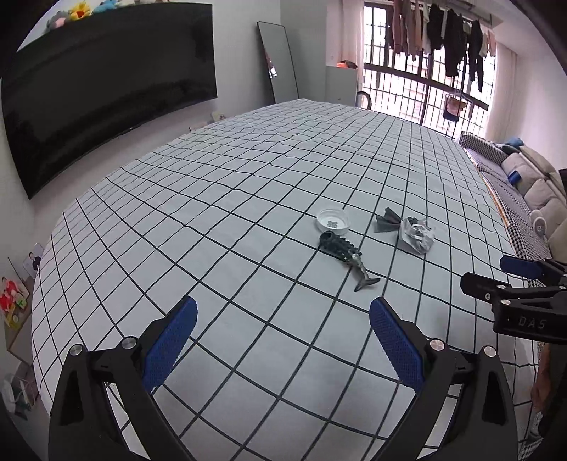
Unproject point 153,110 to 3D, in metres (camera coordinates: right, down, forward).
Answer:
(-0.788, -0.773, 0.979)

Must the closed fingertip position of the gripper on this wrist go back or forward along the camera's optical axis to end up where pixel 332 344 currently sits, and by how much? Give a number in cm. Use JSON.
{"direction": "forward", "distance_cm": 2.1}

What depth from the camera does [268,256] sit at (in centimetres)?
21.8

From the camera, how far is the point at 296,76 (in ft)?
6.12

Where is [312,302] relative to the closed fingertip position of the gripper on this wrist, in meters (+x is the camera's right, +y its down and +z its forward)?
(0.025, 0.021, 0.049)

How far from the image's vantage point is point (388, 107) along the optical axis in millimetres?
2981

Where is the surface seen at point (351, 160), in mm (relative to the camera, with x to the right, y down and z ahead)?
(131, -149, 388)

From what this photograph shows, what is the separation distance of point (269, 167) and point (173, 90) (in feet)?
4.11

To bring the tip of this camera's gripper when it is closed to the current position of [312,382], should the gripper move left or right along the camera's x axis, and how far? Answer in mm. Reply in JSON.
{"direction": "right", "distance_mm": 21}

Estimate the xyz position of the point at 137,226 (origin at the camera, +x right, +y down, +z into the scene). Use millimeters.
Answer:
(-203, -15, 253)

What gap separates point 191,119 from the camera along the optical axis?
131.3 centimetres

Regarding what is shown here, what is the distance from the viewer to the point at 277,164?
0.37 meters

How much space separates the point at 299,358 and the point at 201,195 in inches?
10.12

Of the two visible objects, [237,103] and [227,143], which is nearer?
[227,143]

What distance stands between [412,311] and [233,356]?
160mm

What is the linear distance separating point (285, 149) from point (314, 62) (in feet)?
6.83

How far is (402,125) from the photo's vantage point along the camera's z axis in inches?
27.01

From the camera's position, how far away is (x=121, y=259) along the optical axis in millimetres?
211

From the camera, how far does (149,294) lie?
0.591 ft

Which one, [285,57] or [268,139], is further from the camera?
[285,57]

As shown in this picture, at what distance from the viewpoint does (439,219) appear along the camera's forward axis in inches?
10.30

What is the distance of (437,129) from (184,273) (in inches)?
162.50

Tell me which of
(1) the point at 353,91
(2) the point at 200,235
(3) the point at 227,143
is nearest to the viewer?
(2) the point at 200,235

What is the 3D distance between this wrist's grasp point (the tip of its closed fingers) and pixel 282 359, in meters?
0.06

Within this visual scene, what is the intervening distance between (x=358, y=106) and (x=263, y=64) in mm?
1778

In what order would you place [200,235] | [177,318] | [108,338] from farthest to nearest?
[200,235]
[108,338]
[177,318]

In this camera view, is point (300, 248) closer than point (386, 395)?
No
